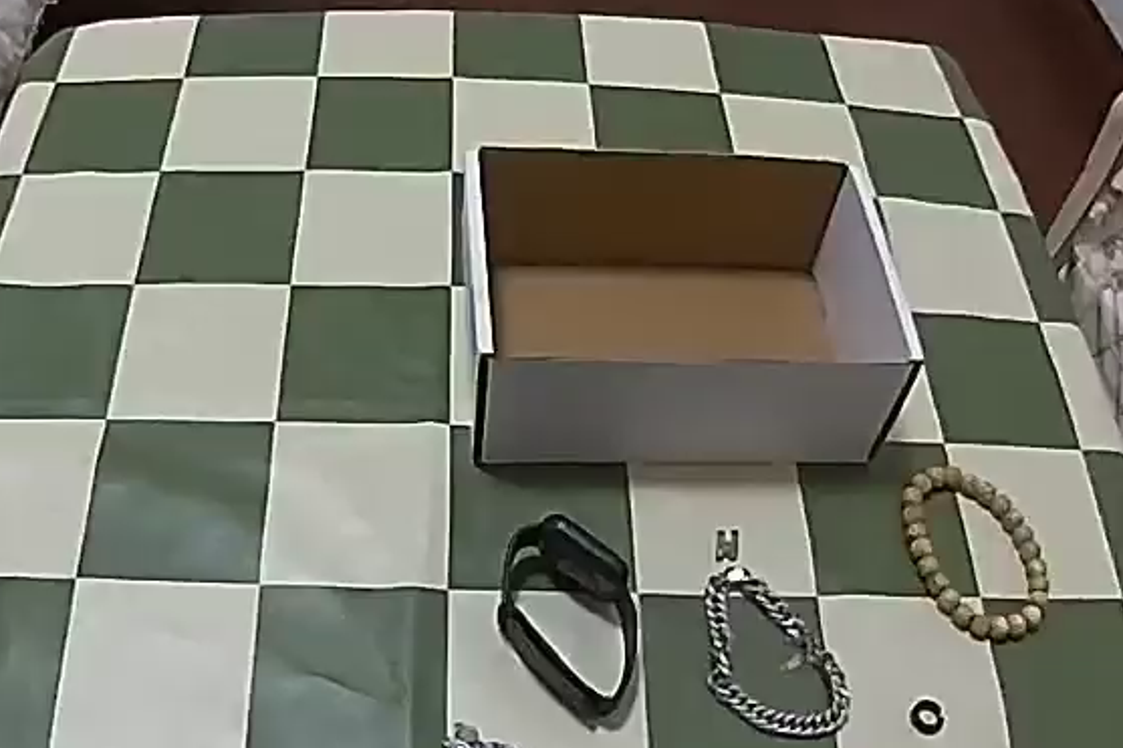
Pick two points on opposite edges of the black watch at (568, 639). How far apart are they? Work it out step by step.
Actual size ≈ 7.2 cm
Opposite edges: (568, 517), (568, 708)
Size in pixels = 708 − 517 = 191 px
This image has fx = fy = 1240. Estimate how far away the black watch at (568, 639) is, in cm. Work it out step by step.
Distance from the camera = focal length × actual size ÷ size in pixels = 1240 × 7.2 ÷ 191 = 46.7 cm
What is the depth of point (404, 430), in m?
0.523
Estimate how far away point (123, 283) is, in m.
0.566
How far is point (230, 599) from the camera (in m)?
0.480
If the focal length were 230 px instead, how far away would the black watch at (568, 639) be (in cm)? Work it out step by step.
Distance from the camera = focal length × actual size ÷ size in pixels = 230 × 7.2 ÷ 191 = 8.7 cm
